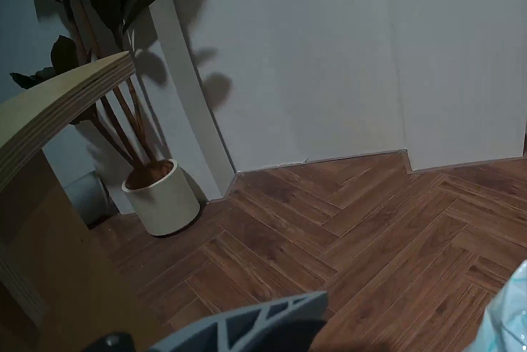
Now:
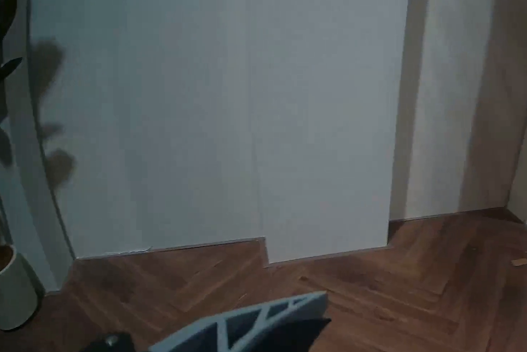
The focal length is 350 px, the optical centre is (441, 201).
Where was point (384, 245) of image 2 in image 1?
[520, 155]
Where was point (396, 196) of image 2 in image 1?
out of view
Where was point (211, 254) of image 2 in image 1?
[360, 164]
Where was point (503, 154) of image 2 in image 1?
out of view
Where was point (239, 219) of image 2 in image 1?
[384, 132]
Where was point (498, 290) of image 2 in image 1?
out of view
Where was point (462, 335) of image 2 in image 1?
out of view
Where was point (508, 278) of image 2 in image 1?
out of view
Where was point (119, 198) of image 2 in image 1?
[276, 115]
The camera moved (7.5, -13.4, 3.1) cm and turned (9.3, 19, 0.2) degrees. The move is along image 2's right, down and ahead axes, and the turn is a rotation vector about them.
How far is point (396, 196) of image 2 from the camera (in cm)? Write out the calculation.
Match in image 1: out of view, so can't triangulate
Estimated depth ≈ 167.8 cm
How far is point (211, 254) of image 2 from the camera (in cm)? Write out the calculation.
Match in image 1: (360, 164)
Lens distortion: too large to triangulate
Estimated depth ≈ 130.3 cm
